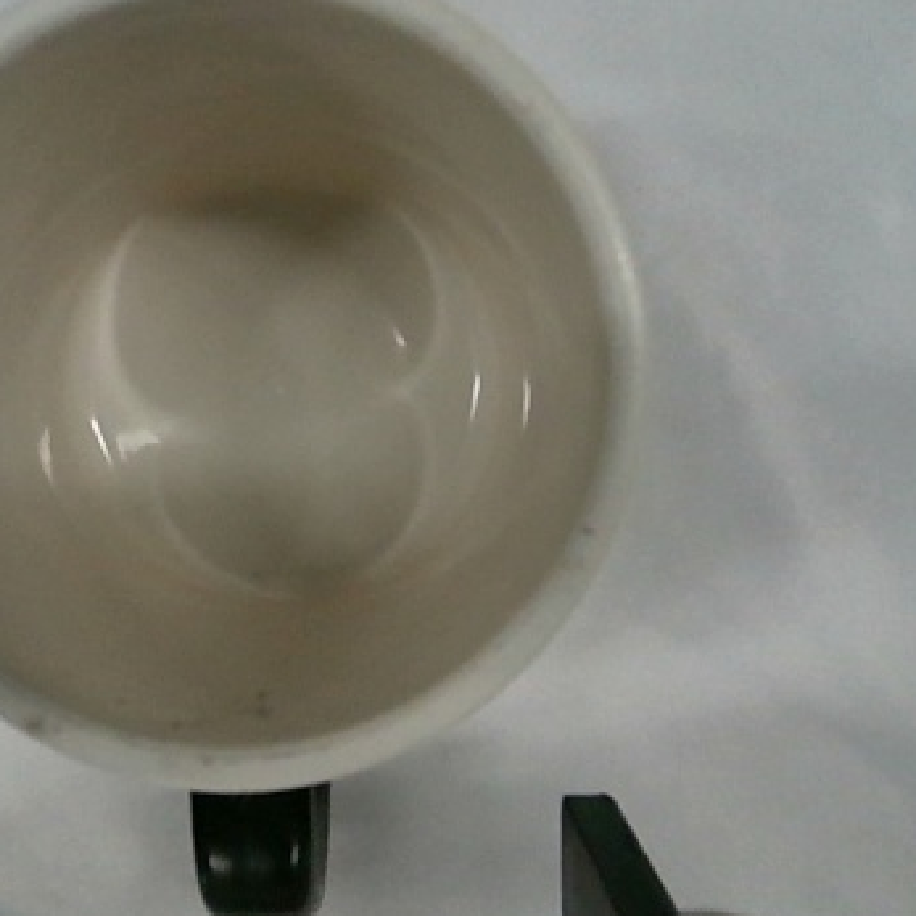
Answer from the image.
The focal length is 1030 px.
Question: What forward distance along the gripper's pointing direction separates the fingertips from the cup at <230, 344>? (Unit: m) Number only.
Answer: 0.031

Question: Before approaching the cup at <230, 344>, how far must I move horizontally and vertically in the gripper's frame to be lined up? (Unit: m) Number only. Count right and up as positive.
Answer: [-0.008, 0.075]

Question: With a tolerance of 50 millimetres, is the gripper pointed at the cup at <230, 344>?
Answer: No.

